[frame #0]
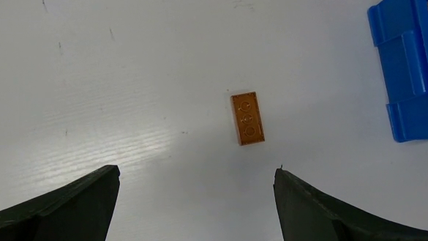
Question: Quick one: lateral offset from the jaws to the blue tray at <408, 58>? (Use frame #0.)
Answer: right by 0.238 m

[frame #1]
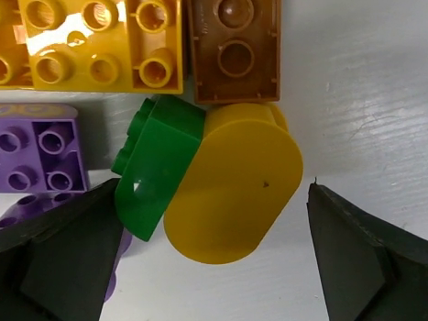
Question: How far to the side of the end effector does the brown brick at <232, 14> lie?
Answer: right by 0.007 m

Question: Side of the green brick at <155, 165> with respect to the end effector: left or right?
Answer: left

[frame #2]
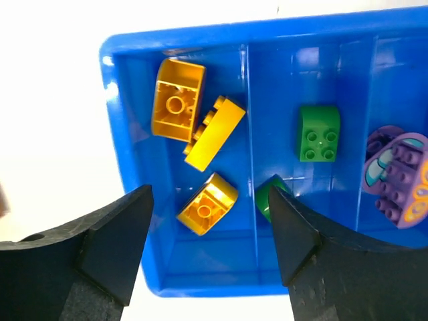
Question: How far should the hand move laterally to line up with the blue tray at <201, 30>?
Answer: left by 0.005 m

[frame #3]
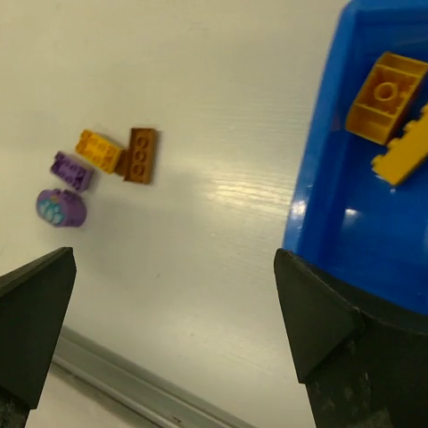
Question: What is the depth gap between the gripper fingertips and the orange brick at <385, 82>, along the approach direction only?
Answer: 0.148 m

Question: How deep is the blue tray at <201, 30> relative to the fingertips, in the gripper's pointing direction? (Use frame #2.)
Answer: 0.071 m

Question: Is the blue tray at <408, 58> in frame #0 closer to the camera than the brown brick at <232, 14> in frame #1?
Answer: no

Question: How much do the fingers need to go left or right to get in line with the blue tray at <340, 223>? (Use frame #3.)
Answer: right by 0.136 m

